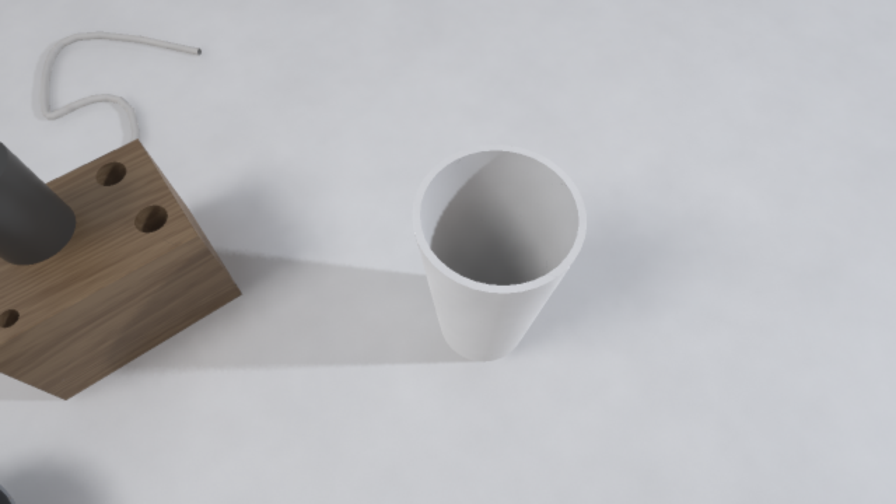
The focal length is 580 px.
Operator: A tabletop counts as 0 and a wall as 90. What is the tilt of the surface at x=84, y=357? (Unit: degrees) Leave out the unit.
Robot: 90
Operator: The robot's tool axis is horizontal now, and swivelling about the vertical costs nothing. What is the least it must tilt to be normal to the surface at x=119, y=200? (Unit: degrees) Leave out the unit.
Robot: 90
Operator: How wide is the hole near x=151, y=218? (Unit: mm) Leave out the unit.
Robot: 15
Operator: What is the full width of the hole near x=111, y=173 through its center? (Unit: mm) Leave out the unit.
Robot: 14
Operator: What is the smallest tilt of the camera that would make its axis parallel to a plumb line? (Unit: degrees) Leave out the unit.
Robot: 28
